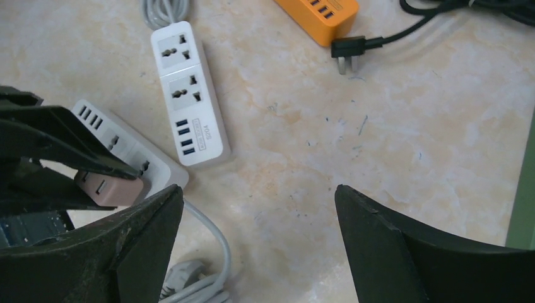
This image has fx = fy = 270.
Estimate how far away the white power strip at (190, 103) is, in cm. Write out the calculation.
Physical size ≈ 16.0 cm
Endpoints: (170, 25), (207, 164)
Size in pixels = sqrt((207 - 170)^2 + (164 - 25)^2) = 144 px
Distance = focal length * physical size / size in pixels = 270 * 16.0 / 144 = 30.0 cm
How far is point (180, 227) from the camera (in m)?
0.297
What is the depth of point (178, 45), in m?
0.295
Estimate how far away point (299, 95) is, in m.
0.311
